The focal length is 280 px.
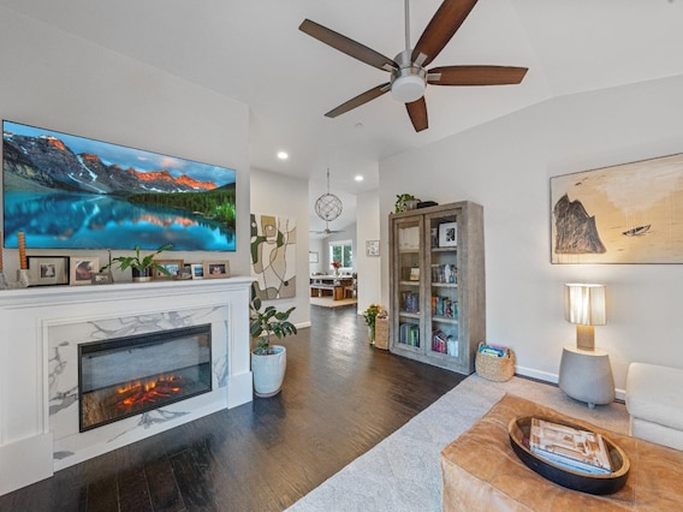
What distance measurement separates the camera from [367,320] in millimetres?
4315

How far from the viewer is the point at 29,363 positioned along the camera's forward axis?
1.81 metres

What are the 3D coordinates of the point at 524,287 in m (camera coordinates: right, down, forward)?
(2.07, 0.36, 3.03)

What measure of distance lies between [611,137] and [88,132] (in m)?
4.42

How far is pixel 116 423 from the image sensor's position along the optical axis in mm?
2084

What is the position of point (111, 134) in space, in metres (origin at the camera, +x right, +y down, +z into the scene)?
(-1.77, -0.95, 2.27)

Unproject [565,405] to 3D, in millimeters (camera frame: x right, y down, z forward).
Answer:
(2034, 1351, 2417)

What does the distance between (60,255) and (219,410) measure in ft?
5.52

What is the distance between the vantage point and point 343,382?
9.79ft

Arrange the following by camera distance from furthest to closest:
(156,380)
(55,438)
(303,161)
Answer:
1. (303,161)
2. (156,380)
3. (55,438)

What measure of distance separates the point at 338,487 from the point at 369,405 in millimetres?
940

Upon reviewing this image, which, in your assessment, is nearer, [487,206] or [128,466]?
[128,466]

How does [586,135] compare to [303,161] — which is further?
[303,161]

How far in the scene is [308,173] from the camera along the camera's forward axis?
520 centimetres

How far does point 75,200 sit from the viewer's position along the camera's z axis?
2.10 meters

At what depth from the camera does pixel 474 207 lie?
10.6 ft

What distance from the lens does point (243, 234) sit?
2.97m

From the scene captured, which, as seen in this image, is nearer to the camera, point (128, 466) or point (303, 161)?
point (128, 466)

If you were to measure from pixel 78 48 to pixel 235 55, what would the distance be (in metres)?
1.08

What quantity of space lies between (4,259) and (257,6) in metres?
2.34

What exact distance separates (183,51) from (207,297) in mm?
2002

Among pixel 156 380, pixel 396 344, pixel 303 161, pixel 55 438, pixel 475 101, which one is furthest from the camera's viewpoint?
pixel 303 161

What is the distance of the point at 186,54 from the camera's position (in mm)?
2343
